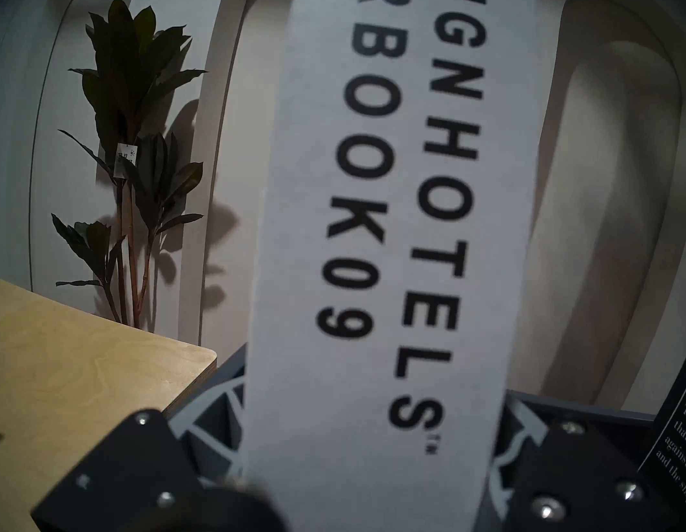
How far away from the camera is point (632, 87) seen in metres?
1.097

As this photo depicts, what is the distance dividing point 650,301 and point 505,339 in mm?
1757

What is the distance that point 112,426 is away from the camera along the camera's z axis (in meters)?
0.260

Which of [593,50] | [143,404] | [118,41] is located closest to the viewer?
[143,404]

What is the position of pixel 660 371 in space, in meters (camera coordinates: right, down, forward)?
(1.440, 0.469, 1.108)

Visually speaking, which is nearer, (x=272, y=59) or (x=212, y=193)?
(x=272, y=59)

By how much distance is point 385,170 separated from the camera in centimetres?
5.4

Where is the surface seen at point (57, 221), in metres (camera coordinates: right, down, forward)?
(-1.107, -0.181, 1.079)

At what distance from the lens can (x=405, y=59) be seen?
0.175 ft

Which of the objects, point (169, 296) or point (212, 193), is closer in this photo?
point (169, 296)

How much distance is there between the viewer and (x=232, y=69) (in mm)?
1333

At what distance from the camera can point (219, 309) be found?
156.6 centimetres

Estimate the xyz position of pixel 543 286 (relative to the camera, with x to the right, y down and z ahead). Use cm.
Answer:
(90.2, 8.7, 131.7)

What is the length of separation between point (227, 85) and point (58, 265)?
4.719 feet

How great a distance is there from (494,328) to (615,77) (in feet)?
5.869

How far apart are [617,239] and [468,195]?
5.555 feet

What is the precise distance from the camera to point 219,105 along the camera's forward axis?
4.363ft

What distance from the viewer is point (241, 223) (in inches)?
57.62

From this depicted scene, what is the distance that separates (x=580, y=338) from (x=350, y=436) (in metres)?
1.731

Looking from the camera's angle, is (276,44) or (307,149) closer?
(307,149)

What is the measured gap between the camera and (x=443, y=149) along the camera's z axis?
0.176 feet

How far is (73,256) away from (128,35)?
1.313 metres

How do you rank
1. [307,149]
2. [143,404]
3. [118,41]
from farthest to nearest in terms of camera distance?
[118,41]
[143,404]
[307,149]
